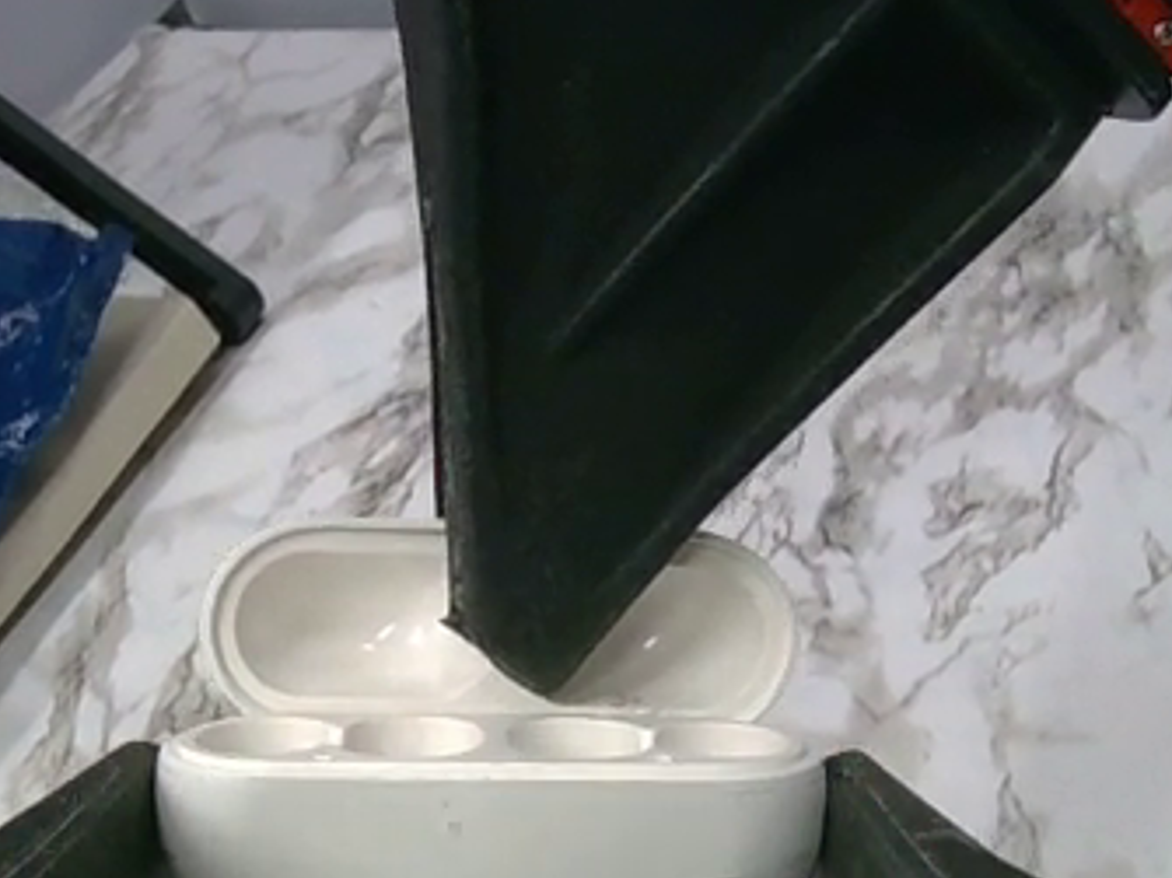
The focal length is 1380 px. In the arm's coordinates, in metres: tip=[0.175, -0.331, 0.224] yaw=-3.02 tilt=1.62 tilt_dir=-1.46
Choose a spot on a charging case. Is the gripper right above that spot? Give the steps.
Charging case: pixel (400, 823)
Where the gripper would land: (496, 787)
Error right in the picture: about -0.003 m
Error up in the picture: about -0.016 m
Picture right, in the arm's axes = (cos(yaw), sin(yaw)) = (cos(-3.02), sin(-3.02)) = (-0.993, -0.121)
Picture up, in the arm's axes = (-sin(yaw), cos(yaw)) = (0.121, -0.993)
Move = error right * picture right + error up * picture up = -0.003 * (-0.993, -0.121) + (-0.016) * (0.121, -0.993) = (0.001, 0.016) m
New position = tip + move = (0.175, -0.331) + (0.001, 0.016) = (0.176, -0.315) m
Distance to move = sqrt(0.001^2 + 0.016^2) = 0.016 m
Lined up (within 0.02 m)? 0.016 < 0.02, so yes
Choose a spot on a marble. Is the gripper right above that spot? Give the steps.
Marble: pixel (1086, 529)
Where the gripper would land: (496, 787)
Error right in the picture: about 0.121 m
Error up in the picture: about 0.213 m
Picture right, in the arm's axes = (cos(yaw), sin(yaw)) = (cos(-3.02), sin(-3.02)) = (-0.993, -0.121)
Picture up, in the arm's axes = (-sin(yaw), cos(yaw)) = (0.121, -0.993)
Move = error right * picture right + error up * picture up = 0.121 * (-0.993, -0.121) + 0.213 * (0.121, -0.993) = (-0.094, -0.226) m
New position = tip + move = (0.175, -0.331) + (-0.094, -0.226) = (0.081, -0.557) m
Distance to move = sqrt((-0.094)^2 + (-0.226)^2) = 0.245 m
Lined up (within 0.02 m)? 0.245 >= 0.02, so no
